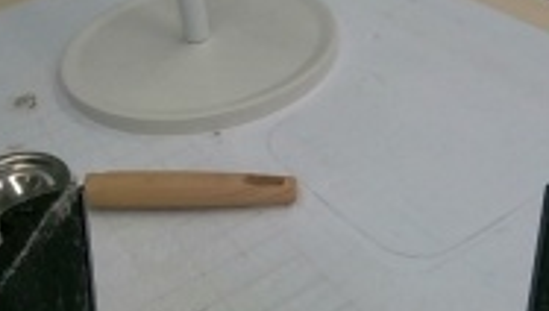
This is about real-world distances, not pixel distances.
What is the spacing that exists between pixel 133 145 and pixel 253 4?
0.583ft

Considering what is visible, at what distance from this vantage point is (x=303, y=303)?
298 mm

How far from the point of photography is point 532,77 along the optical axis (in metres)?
0.428

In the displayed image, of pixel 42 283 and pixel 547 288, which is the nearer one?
pixel 42 283

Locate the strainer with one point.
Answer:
(10, 189)

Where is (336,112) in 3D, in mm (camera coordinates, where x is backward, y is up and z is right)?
(-417, 27, 39)

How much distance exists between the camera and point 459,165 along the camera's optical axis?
36.6 centimetres

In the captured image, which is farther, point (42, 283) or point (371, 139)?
point (371, 139)

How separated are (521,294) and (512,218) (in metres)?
0.050

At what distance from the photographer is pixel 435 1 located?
522 millimetres

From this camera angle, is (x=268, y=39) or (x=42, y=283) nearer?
(x=42, y=283)

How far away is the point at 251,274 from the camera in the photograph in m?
0.316

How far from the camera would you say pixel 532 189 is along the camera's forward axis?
0.347m

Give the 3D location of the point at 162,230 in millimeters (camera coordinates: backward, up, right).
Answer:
(-345, -41, -61)

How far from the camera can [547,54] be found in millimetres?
447

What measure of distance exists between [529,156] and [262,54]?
7.61 inches

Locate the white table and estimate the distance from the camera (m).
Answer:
(444, 145), 0.381 m

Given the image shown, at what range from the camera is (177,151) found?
0.401 metres

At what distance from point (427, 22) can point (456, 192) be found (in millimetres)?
193
